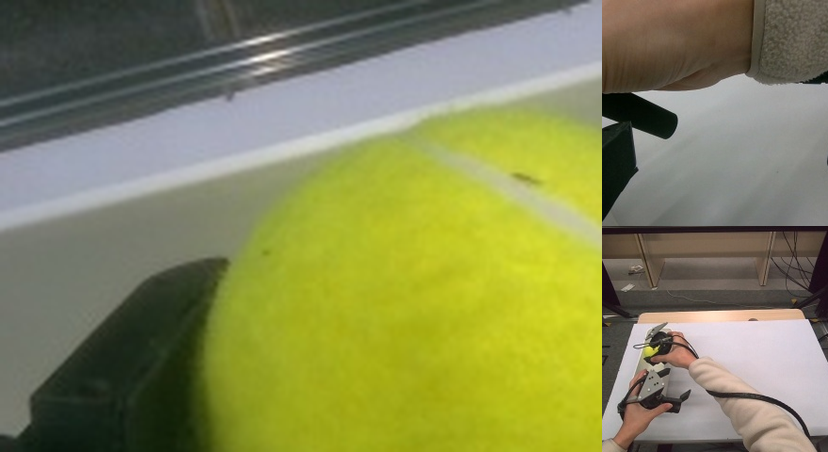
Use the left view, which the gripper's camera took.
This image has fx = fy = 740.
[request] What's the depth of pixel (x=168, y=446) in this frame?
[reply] Around 7.6 cm
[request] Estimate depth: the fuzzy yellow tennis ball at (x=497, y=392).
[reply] Around 6.6 cm
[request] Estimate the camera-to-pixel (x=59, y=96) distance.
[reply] Around 121.3 cm
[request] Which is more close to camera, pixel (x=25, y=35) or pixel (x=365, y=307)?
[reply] Pixel (x=365, y=307)
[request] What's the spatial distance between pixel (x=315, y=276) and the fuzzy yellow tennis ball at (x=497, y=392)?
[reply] Around 2.1 cm
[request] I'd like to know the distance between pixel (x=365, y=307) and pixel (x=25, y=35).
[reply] Around 133.8 cm
